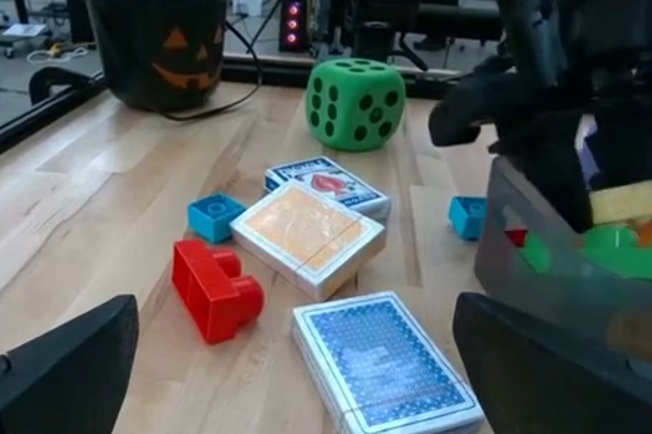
Between the blue block at pixel [214, 217] and the green die, the nearer to the camera turns out to be the blue block.
The camera is separated from the red block at pixel [214, 287] by eleven inches.
The width of the green die is four inches.
